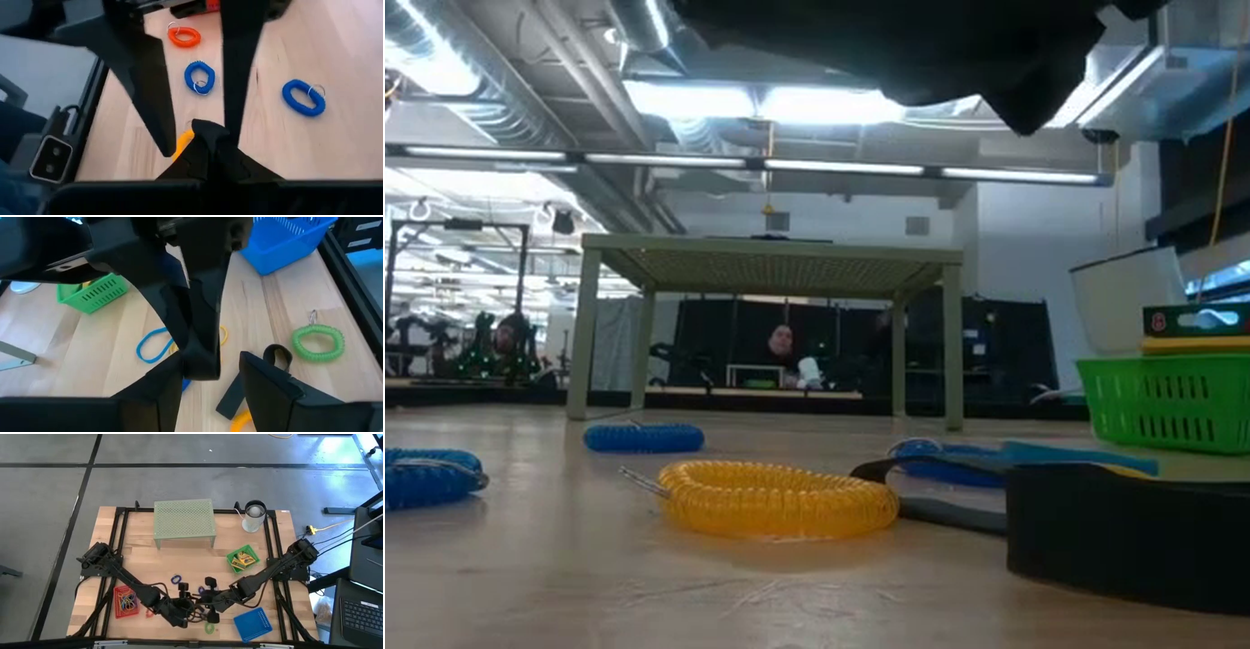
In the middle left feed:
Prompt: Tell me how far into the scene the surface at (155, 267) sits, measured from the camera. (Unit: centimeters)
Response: Approx. 8.7 centimeters

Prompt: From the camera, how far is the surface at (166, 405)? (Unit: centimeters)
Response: Approx. 6.7 centimeters

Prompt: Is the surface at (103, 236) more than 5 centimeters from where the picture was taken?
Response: Yes

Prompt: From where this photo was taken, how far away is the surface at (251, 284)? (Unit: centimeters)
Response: Approx. 30.1 centimeters

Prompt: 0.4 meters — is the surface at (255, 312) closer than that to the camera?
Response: Yes

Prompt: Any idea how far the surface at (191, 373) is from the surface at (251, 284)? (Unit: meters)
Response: Approx. 0.239 meters

